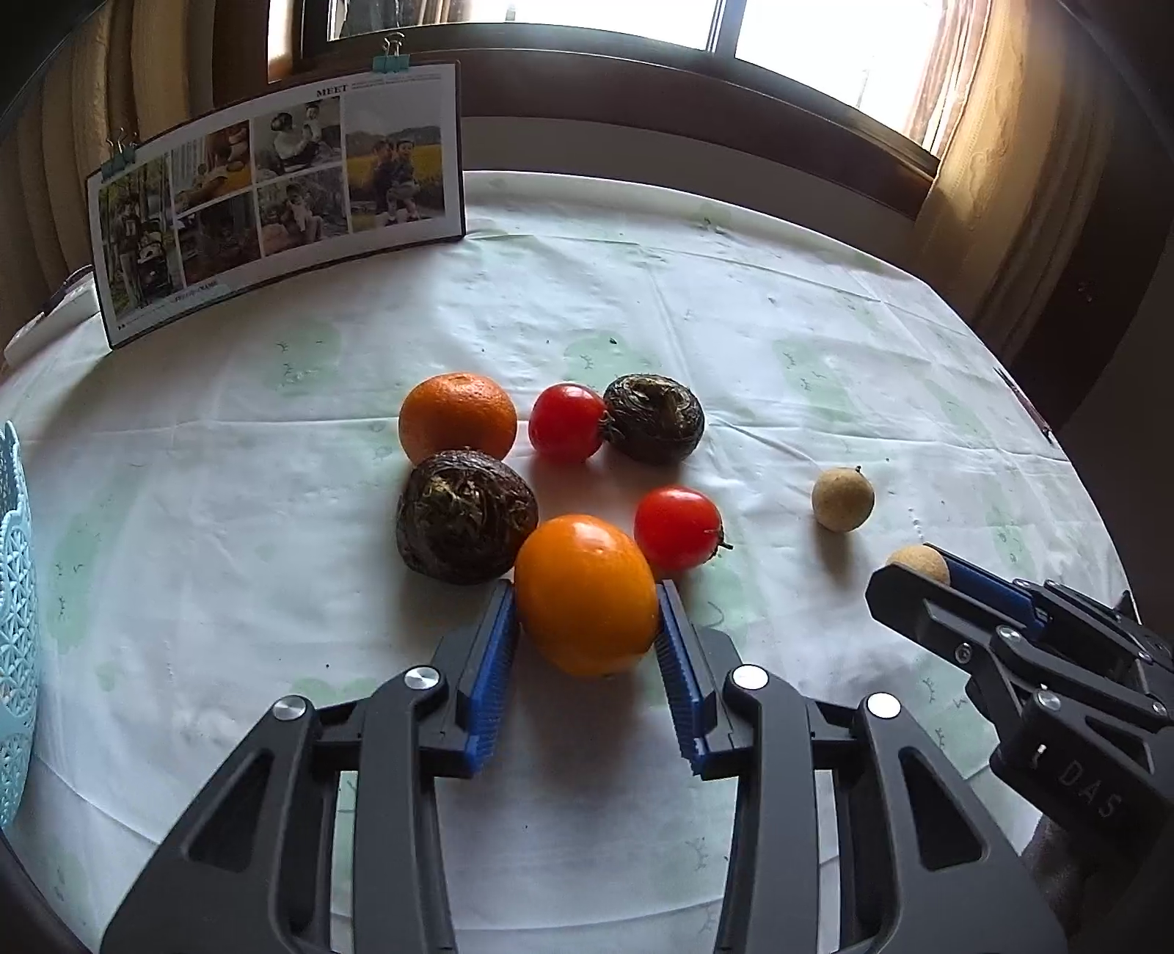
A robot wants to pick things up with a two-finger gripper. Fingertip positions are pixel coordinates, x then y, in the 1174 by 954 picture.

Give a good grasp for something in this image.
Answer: [[606, 379], [626, 482]]

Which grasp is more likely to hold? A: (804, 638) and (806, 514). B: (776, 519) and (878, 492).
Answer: B

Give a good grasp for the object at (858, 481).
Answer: [[794, 467], [874, 550]]

